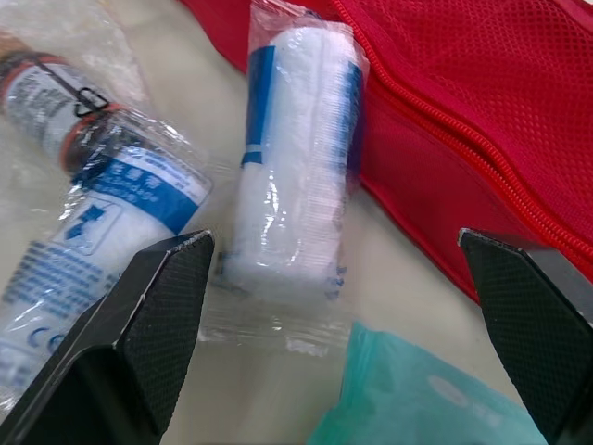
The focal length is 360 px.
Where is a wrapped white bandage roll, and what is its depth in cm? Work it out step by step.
Position in the image: (301, 158)
Edge pixels: (280, 296), (311, 26)
Apparent size = √((311 − 280)² + (296 − 26)²) = 272 px
Actual size ≈ 8.8 cm
Depth = focal length × actual size / apparent size = 360 × 8.8 / 272 = 11.6 cm
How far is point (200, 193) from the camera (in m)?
0.107
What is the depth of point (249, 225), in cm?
10.5
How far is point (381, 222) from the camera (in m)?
0.139
